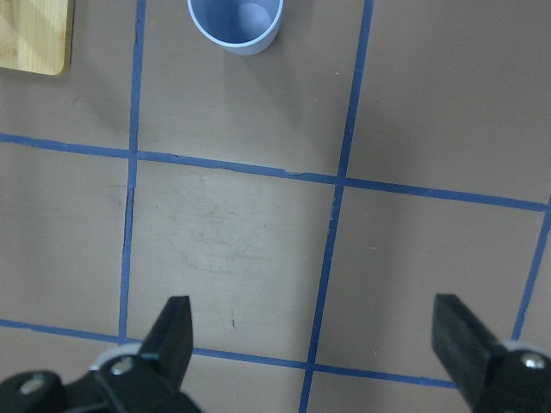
Give me the depth of point (179, 31). Reply in plain English. Seen from the camera, point (179, 31) lies at a depth of 17.2 inches.
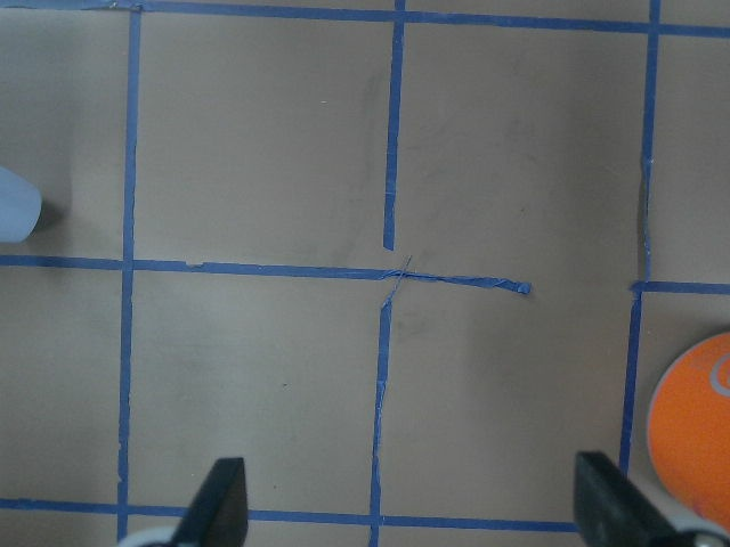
Give me the depth of point (280, 237). Reply in plain English. Seen from the camera, point (280, 237) lies at a depth of 19.7 inches.
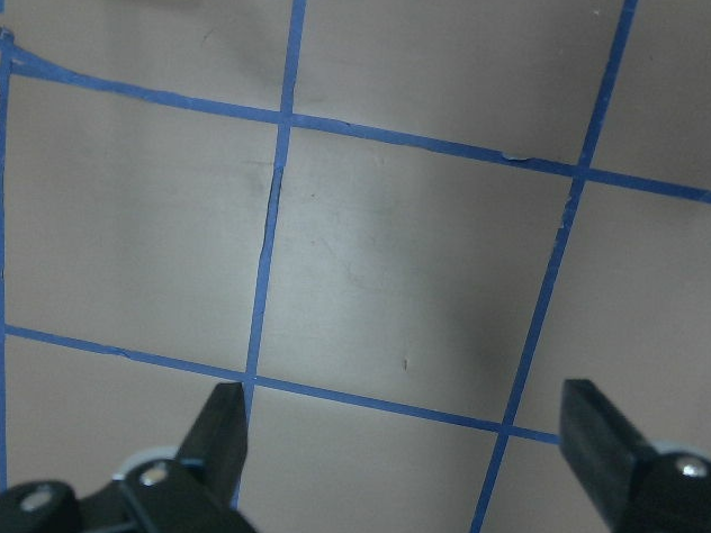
Give me the depth of point (300, 36). Reply in plain English. Seen from the camera, point (300, 36) lies at a depth of 16.0 inches.
